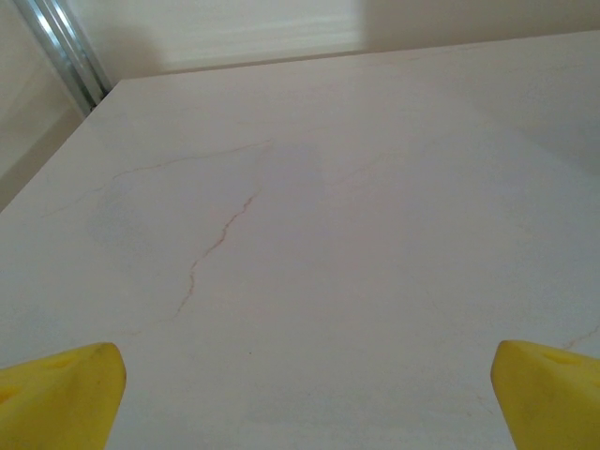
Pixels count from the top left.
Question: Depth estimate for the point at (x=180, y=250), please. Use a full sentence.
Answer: The range from the camera to the point at (x=180, y=250) is 0.23 m.

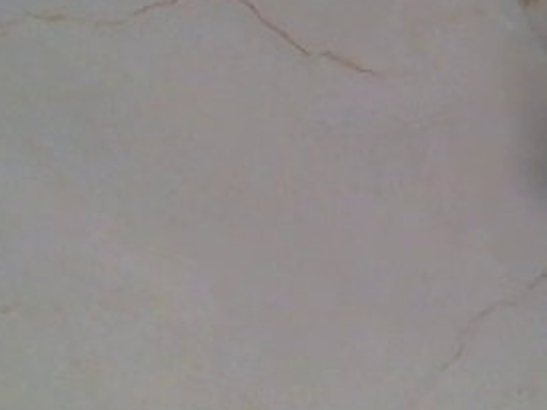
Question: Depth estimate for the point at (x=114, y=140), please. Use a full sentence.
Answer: The range from the camera to the point at (x=114, y=140) is 0.21 m.

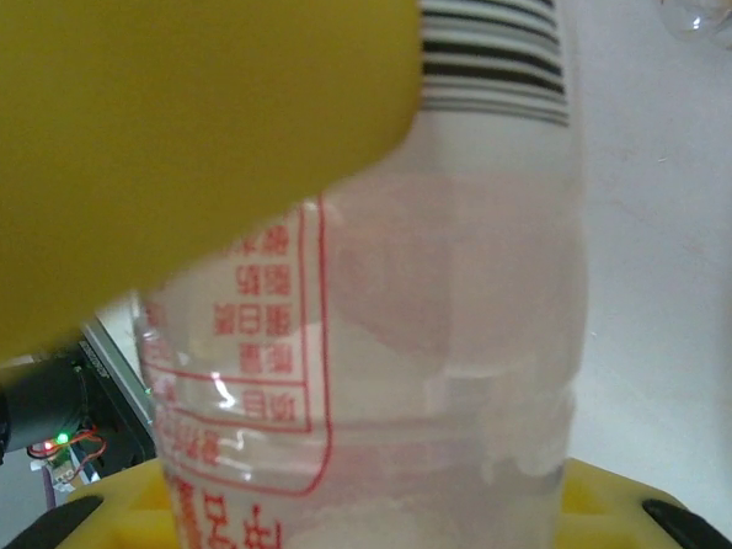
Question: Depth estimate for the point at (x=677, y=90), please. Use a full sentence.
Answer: The range from the camera to the point at (x=677, y=90) is 0.16 m.

